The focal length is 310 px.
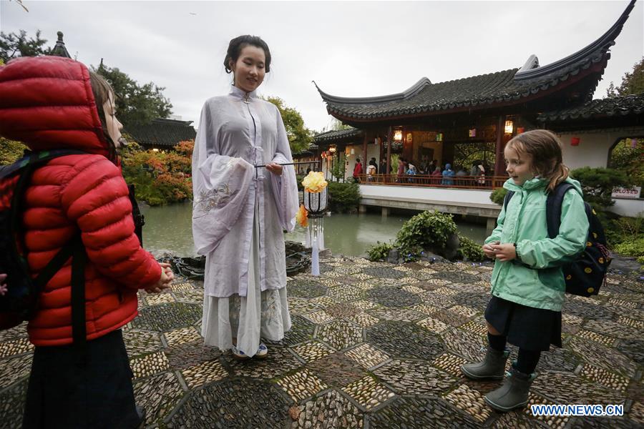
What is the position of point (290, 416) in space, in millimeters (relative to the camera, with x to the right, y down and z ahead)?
(-148, 960, 1487)

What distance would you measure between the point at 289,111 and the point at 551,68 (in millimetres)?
14010

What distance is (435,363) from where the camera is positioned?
1982 mm

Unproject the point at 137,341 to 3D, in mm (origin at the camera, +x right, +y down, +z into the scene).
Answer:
(-1249, 858, 2115)

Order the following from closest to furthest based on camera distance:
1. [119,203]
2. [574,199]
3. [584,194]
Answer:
[119,203] < [574,199] < [584,194]

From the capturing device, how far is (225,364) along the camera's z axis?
1874mm

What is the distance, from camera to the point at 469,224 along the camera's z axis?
11.2 m

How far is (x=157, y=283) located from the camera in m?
1.16

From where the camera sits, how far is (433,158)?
52.2ft

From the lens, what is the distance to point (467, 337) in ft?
7.66

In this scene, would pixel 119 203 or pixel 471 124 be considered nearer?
pixel 119 203

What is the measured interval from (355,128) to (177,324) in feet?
51.7

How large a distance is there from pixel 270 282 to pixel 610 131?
36.7 feet

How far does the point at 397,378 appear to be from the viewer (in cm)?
181

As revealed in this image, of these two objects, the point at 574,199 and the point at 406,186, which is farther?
the point at 406,186

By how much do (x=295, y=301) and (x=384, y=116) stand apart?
11.4 meters

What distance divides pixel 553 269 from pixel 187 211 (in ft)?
42.8

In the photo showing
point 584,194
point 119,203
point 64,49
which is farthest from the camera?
point 584,194

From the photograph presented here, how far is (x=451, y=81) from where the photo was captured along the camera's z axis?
15789mm

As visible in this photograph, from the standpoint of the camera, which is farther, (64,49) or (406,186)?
(406,186)

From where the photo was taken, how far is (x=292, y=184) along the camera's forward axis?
1.97m

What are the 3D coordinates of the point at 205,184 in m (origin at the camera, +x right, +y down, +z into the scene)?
(-0.66, -0.17, 1.78)

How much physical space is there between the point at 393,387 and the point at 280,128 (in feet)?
5.54
